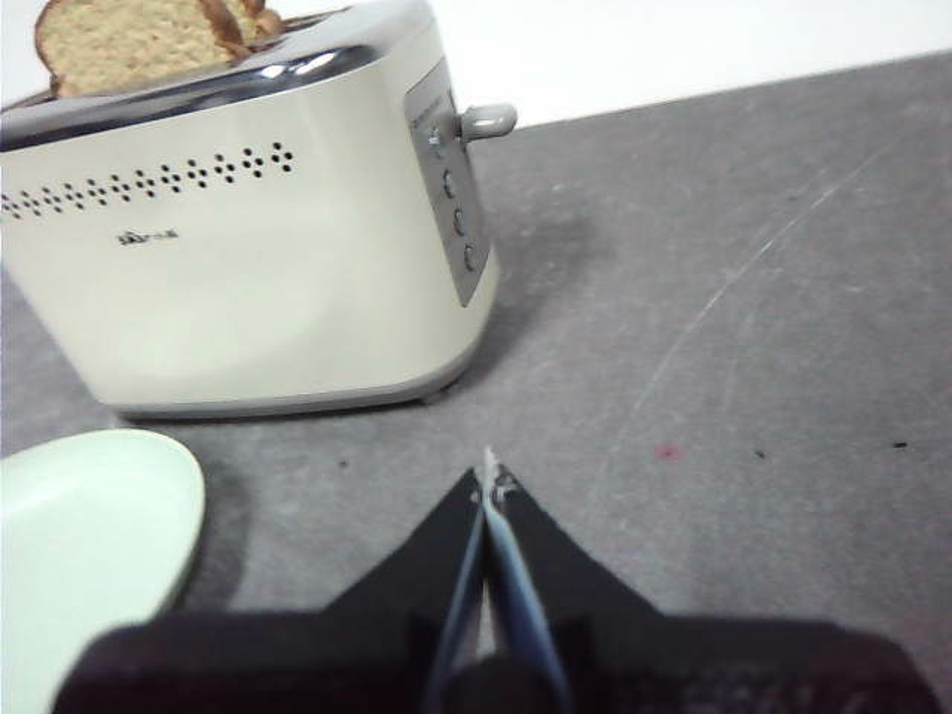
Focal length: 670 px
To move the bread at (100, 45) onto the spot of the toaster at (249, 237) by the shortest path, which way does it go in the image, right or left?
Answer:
right
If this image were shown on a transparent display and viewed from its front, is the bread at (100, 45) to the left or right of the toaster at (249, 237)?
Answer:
left
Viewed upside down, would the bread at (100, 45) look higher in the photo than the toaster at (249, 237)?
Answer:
no
